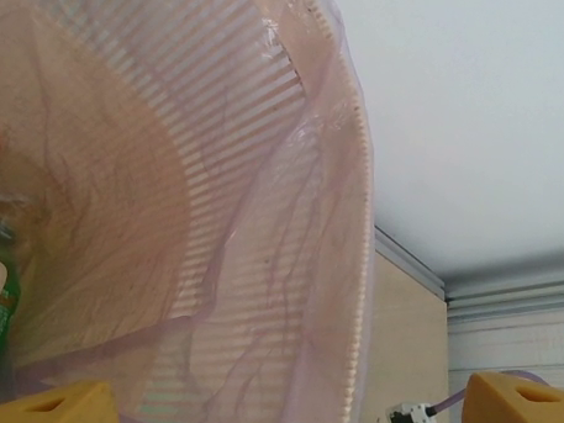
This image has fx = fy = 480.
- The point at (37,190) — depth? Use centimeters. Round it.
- About 31 cm.
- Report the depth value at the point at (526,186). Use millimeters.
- About 729 mm.
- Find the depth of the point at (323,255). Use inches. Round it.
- About 7 in.
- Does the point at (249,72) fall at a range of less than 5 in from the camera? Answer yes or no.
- No.
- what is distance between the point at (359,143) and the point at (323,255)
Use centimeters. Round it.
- About 5 cm.
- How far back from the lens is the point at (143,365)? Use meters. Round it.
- About 0.21 m.
